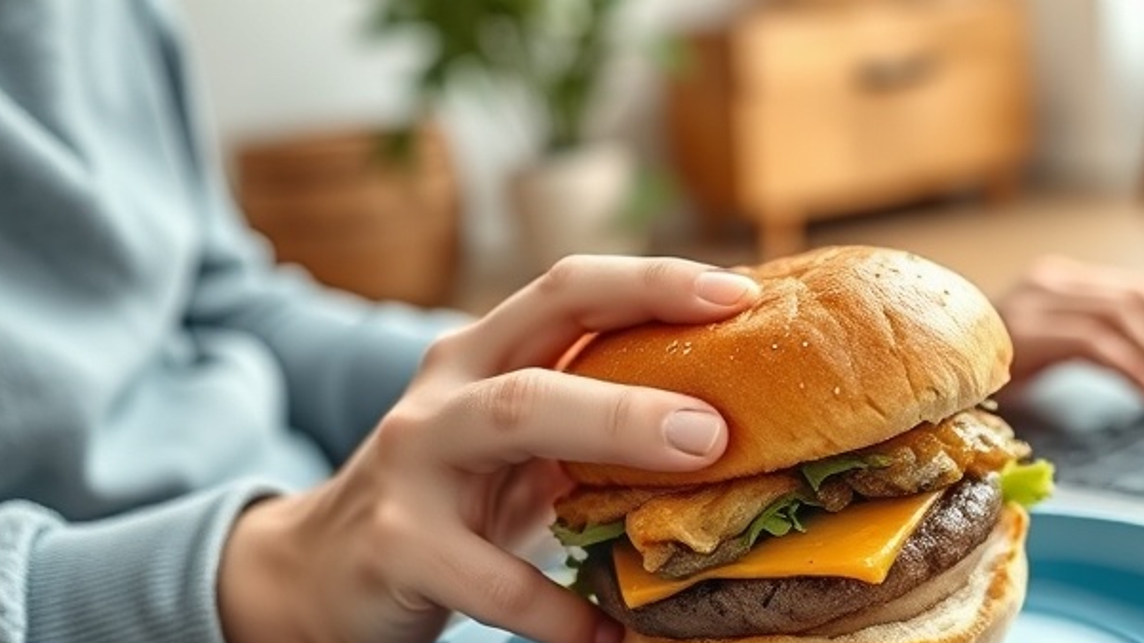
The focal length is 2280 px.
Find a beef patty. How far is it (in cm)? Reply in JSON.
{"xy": [804, 592], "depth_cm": 50.6}
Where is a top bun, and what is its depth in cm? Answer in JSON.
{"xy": [813, 362], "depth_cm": 49.4}
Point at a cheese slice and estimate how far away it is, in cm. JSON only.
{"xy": [798, 552], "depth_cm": 50.4}
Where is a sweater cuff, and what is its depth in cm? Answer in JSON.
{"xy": [145, 642], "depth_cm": 52.5}
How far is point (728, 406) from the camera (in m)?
0.494
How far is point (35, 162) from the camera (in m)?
0.620
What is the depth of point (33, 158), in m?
0.619
